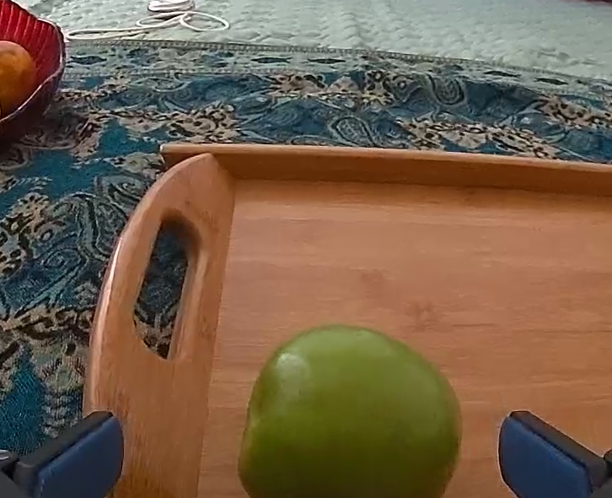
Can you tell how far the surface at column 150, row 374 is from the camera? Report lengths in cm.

Maybe 19.5 cm.

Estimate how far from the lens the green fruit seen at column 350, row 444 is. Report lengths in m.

About 0.132 m.

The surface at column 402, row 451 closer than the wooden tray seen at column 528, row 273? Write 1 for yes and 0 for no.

1

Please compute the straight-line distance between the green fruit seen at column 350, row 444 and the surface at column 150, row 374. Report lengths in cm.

About 8.6 cm.

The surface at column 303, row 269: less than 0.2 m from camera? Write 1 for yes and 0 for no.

0

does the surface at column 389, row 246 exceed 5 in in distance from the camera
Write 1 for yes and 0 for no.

1

